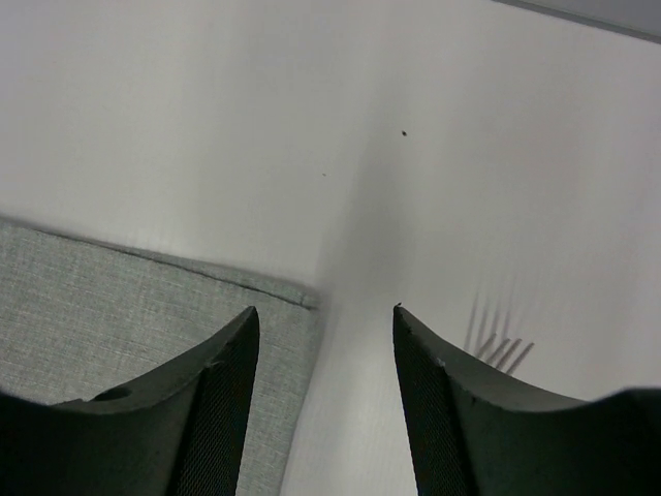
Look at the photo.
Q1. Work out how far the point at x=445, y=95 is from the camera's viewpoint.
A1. 21 centimeters

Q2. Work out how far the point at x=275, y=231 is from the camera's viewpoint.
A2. 21 centimeters

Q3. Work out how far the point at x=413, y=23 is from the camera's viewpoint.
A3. 21 centimeters

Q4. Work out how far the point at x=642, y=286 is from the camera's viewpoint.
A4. 23 centimeters

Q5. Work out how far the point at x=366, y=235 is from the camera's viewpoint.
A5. 21 centimeters

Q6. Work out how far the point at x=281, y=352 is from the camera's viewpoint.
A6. 21 centimeters

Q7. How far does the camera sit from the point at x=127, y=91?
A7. 20 centimeters

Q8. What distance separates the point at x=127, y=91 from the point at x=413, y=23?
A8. 15 centimeters

